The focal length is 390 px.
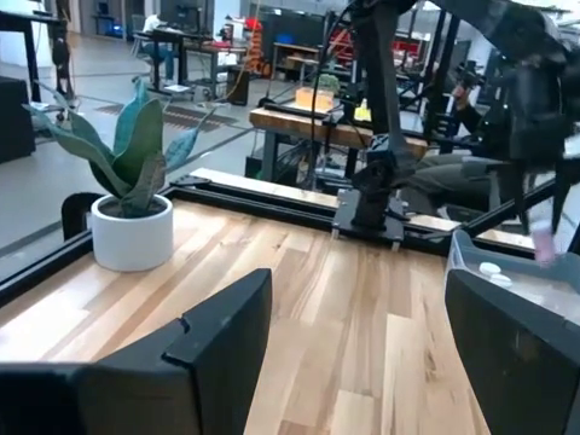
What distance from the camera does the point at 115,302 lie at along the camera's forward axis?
1.578 feet

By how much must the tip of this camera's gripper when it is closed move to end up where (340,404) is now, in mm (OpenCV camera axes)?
(27, 160, 264)

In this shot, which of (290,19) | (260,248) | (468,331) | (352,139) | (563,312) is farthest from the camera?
(290,19)

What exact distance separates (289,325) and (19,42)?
4.636 meters

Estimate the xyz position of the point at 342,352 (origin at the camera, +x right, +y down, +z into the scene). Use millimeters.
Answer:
(60, 153, 438)

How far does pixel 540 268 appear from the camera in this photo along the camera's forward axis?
1.922 feet

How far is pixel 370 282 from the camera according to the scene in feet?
1.895

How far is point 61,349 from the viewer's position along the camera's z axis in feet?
1.337

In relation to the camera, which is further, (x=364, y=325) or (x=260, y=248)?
(x=260, y=248)

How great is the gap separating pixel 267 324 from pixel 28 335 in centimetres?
42.0

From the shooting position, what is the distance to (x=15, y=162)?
3158 mm

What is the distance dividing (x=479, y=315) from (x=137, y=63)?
20.456 feet

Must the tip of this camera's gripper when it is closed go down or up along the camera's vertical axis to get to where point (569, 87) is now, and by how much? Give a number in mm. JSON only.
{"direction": "up", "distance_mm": 177}

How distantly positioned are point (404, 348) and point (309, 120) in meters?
1.436

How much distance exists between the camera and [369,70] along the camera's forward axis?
62.1 centimetres

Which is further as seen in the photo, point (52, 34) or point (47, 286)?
point (52, 34)

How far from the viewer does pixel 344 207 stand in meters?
0.759

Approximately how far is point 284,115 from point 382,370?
1.502m

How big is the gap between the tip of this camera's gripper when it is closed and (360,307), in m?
0.429

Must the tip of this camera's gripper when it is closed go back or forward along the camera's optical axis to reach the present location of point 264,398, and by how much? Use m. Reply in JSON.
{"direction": "forward", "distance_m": 0.265}

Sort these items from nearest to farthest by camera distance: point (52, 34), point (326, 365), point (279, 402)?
point (279, 402)
point (326, 365)
point (52, 34)

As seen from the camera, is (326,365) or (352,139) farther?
(352,139)

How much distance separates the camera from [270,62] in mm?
4769

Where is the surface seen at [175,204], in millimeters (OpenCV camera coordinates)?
(-209, -24, 754)

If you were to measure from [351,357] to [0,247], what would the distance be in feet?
7.375

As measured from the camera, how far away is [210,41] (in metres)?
4.923

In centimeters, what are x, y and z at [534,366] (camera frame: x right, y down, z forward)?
(4.3, 2.6, 6.4)
